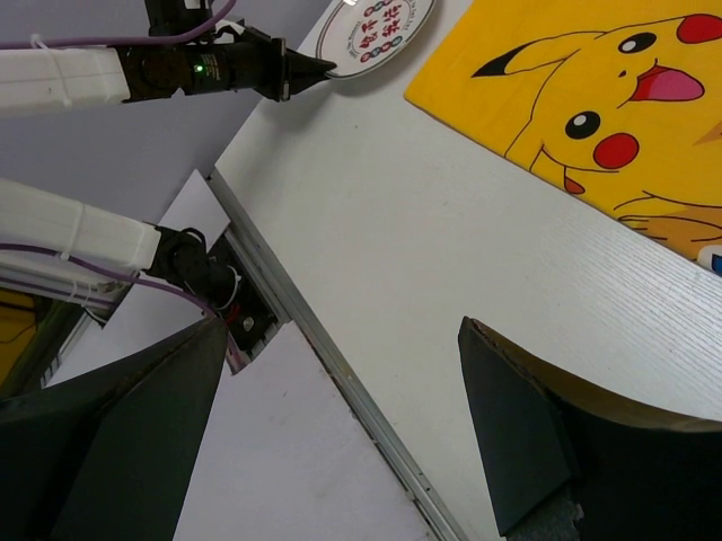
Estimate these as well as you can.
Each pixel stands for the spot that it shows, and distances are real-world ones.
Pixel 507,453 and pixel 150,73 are 0.53 metres apart.
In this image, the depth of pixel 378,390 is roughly 0.47 metres.
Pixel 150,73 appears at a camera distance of 0.48 metres.
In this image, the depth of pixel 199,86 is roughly 0.53 metres.
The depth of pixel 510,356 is 0.10 metres.
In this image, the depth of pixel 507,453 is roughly 0.10 metres.
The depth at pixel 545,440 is 0.08 metres.
